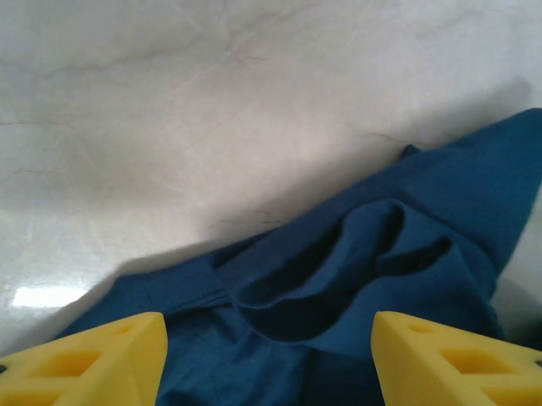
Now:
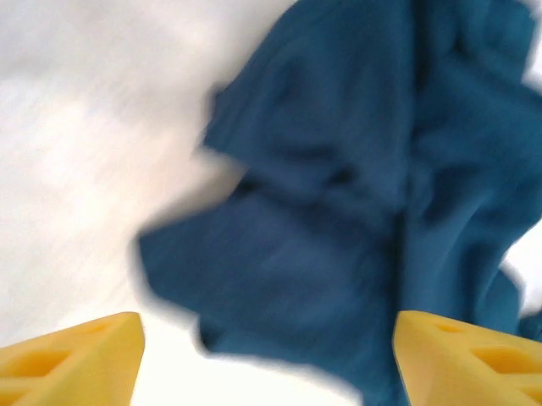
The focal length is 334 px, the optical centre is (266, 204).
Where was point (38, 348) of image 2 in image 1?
on the gripper
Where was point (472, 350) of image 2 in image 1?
on the gripper
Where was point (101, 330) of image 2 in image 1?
on the gripper
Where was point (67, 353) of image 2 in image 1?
on the gripper
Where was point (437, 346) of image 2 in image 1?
on the gripper
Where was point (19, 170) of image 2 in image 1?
out of view
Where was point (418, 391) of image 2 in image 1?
on the gripper
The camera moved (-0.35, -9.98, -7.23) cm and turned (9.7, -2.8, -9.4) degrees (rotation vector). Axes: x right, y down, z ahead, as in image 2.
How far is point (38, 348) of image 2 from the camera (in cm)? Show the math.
In image 1: it moves with the camera, so can't triangulate
Depth ≈ 7.0 cm
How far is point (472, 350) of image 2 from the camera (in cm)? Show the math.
In image 1: it moves with the camera, so can't triangulate
Depth ≈ 6.8 cm
